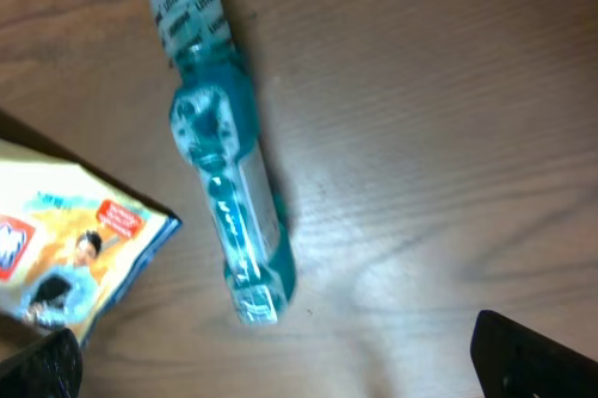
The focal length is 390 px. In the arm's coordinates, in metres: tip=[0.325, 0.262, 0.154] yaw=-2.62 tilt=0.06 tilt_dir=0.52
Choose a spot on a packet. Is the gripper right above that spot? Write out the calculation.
Packet: pixel (14, 231)
Where the gripper would land: (282, 159)
Offset right in the image ≈ -0.164 m
Offset up in the image ≈ -0.038 m
Image right, in the arm's axes = (cos(yaw), sin(yaw)) = (cos(-2.62), sin(-2.62)) = (-0.867, -0.498)
Image up, in the arm's axes = (-sin(yaw), cos(yaw)) = (0.498, -0.867)
Move = offset right × image right + offset up × image up = -0.164 × (-0.867, -0.498) + (-0.038) × (0.498, -0.867) = (0.123, 0.115) m
Goal = tip + move = (0.325, 0.262) + (0.123, 0.115) = (0.448, 0.377) m
Length of the move = √(0.123² + 0.115²) = 0.168 m
Lined up (within 0.02 m)? 0.168 ≥ 0.02, so no
